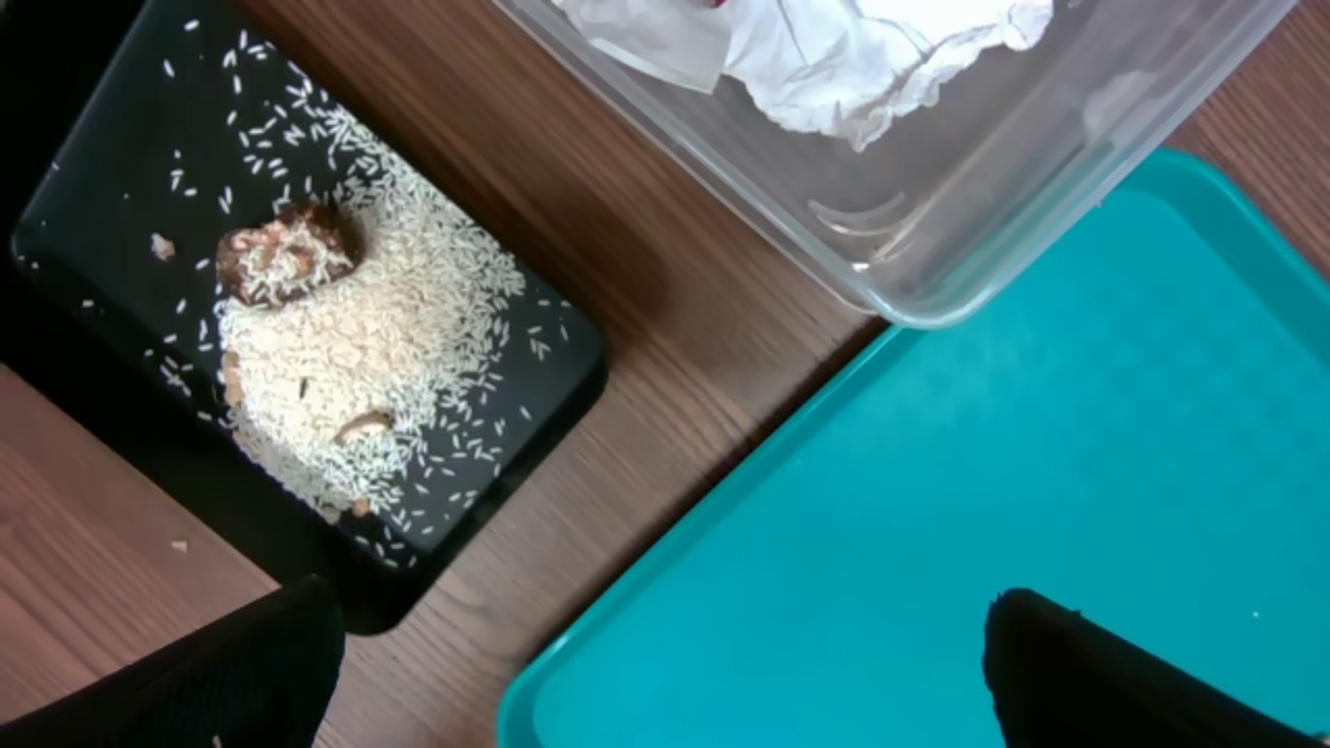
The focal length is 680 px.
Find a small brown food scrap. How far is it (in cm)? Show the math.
Pixel: (283, 258)
Edge pixels: (222, 285), (353, 225)
Size in the image = sqrt((353 - 222)**2 + (285 - 225)**2) = 144 px
Actual size ~ 6.3 cm
Distance = focal length * actual size / size in the image = 680 * 6.3 / 144 = 29.8 cm
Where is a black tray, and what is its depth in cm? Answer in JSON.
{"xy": [90, 183], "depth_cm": 31.1}
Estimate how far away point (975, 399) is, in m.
0.30
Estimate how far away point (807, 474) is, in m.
0.31
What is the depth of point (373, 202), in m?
0.30
